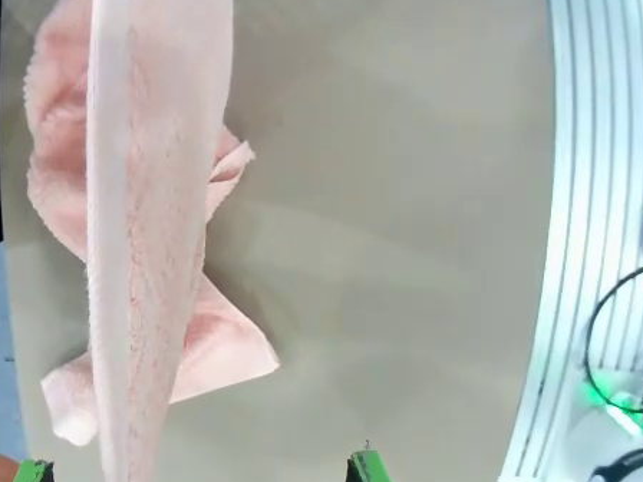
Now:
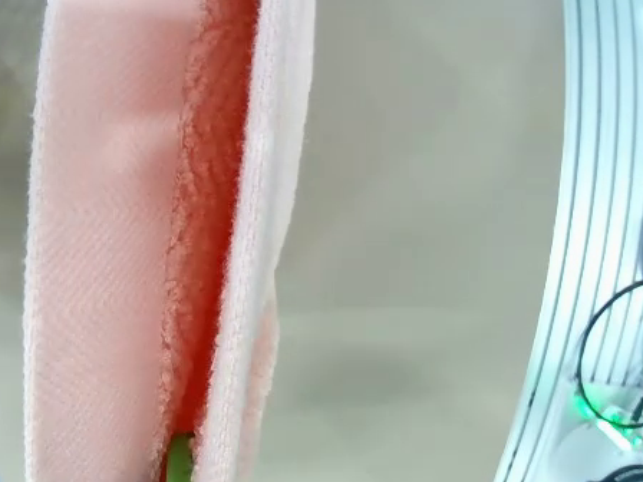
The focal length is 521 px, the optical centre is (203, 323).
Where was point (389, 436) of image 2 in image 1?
[399, 425]
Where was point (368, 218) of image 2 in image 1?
[368, 220]
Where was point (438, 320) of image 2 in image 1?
[439, 313]
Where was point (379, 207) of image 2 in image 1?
[378, 209]
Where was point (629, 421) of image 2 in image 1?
[639, 405]
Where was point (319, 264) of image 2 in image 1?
[324, 265]
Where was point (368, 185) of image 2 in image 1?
[366, 189]
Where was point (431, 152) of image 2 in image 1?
[425, 155]
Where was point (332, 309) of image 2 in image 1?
[338, 306]
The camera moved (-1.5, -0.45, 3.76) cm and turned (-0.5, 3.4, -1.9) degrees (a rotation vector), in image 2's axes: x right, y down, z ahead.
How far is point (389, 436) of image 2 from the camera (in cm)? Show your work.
Same point in image 1: (399, 425)
Lens distortion: too large to triangulate
Depth ≈ 50.7 cm
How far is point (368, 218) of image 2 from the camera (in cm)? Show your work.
Same point in image 1: (368, 220)
Lens distortion: too large to triangulate
Depth ≈ 45.2 cm
